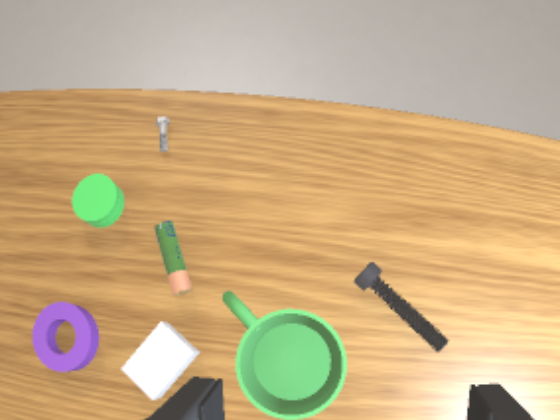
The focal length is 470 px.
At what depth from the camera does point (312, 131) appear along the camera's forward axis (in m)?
0.46

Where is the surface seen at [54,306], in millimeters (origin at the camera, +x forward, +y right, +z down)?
(397, -210, 83)

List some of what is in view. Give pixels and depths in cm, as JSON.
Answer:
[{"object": "battery", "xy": [172, 259], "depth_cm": 40.7}, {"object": "mug", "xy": [288, 361], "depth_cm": 39.1}, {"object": "bolt", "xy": [401, 306], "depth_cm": 38.8}, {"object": "cylinder", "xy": [97, 200], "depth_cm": 42.0}, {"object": "block", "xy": [160, 359], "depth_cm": 37.4}]

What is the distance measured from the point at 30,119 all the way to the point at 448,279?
0.47 meters

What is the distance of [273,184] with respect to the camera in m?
0.44

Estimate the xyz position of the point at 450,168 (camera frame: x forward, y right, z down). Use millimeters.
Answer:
(444, 167, -43)

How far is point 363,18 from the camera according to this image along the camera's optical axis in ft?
4.59

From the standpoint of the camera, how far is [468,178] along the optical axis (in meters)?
0.44

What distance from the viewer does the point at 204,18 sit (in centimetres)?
141.4

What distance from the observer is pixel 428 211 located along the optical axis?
1.416 feet

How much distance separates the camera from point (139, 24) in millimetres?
1419

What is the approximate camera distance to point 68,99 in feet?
1.58
